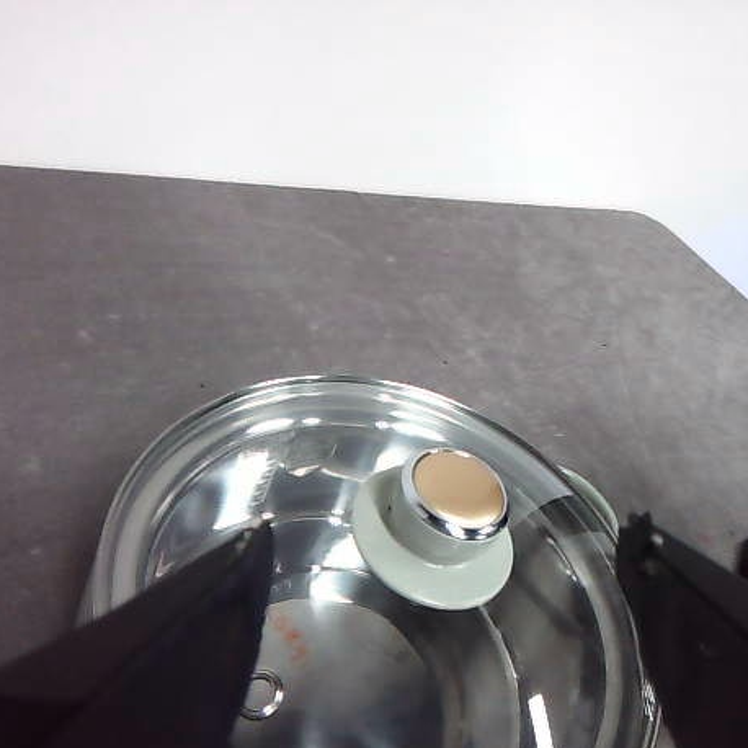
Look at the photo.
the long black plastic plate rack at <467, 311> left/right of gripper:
Long black plastic plate rack not visible.
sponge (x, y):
No sponge visible.
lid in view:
Yes.
